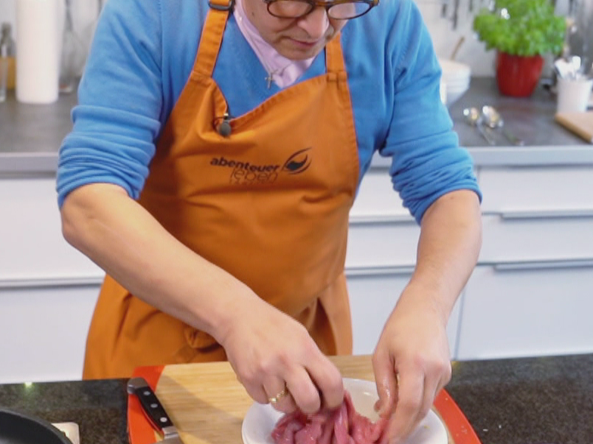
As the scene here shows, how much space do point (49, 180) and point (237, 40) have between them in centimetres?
102

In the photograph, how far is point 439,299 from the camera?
1215 millimetres

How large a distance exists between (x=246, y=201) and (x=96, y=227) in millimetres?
291

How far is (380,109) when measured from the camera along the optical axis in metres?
1.40

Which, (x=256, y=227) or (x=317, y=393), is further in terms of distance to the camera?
(x=256, y=227)

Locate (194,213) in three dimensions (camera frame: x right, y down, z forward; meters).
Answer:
(-0.15, -0.01, 1.39)

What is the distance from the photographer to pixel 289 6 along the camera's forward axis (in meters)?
1.11

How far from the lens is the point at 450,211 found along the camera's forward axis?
1.34 meters

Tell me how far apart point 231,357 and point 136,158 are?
30cm

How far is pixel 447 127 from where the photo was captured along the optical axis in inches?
55.6

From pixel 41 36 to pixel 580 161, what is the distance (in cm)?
141

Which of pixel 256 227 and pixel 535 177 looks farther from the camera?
pixel 535 177

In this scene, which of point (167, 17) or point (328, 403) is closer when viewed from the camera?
point (328, 403)

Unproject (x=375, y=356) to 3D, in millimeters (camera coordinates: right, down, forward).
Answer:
(91, 155, 1147)

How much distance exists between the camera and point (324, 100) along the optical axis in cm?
136

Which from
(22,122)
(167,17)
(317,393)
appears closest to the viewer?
(317,393)

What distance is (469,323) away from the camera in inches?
104

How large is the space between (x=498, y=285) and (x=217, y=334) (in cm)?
165

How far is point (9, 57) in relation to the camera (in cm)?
261

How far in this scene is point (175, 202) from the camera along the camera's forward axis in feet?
4.58

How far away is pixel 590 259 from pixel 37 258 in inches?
56.6

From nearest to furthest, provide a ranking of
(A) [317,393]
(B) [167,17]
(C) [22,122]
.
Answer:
(A) [317,393]
(B) [167,17]
(C) [22,122]

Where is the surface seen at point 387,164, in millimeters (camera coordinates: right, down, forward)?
(223, -143, 2401)
